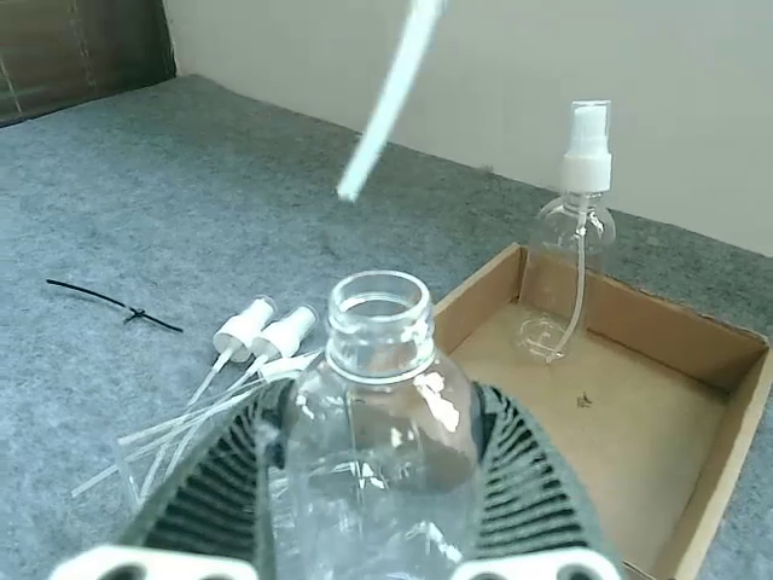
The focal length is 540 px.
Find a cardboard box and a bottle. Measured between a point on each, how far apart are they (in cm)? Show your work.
Cardboard box: at (650, 407), depth: about 29.3 cm
Bottle: at (573, 235), depth: about 27.4 cm
Offset across the image: about 10.2 cm
Depth offset = 29.3 - 27.4 = 1.9 cm
Straight-line distance = sqrt(offset across the image^2 + depth offset^2) = sqrt(10.2^2 + 1.9^2) = 10.4 cm
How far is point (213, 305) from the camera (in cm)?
35.5
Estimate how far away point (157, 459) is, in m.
0.263
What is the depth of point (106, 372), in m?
0.307
